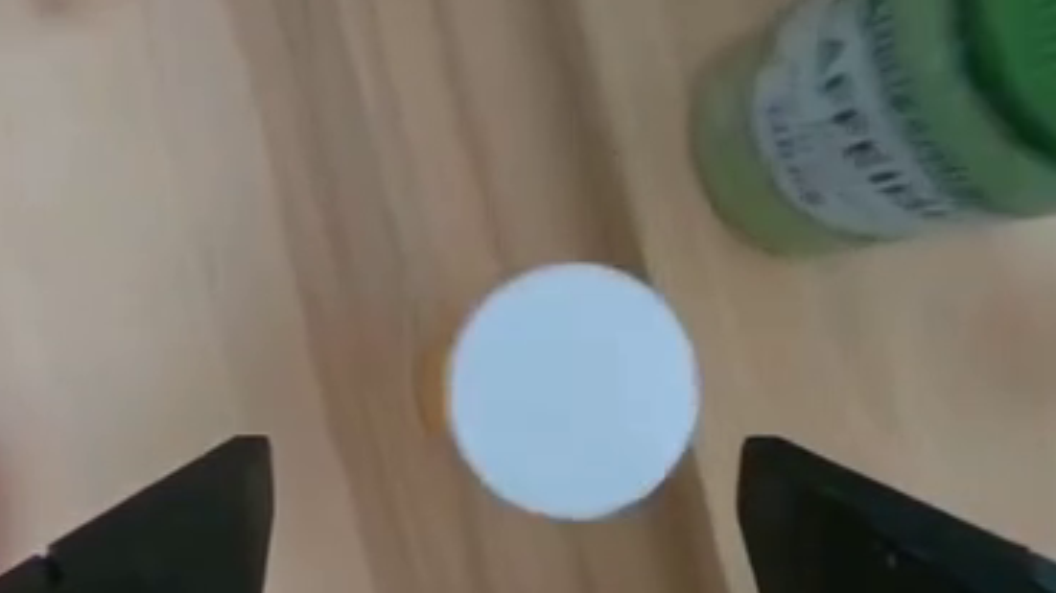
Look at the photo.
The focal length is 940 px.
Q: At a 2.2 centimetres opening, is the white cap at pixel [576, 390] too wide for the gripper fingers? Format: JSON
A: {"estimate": true}
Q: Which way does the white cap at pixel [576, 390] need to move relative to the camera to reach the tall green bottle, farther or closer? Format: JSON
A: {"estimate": "closer"}
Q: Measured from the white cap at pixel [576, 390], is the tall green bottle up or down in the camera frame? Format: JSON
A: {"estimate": "up"}
